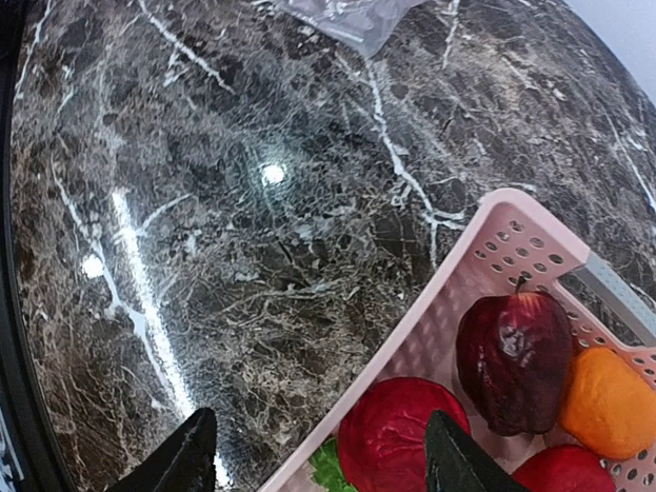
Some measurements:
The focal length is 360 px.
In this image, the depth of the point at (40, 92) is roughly 0.29 m.
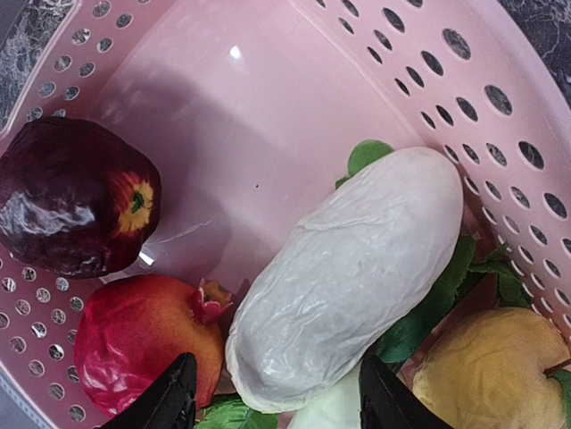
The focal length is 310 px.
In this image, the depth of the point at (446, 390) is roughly 0.09 m.
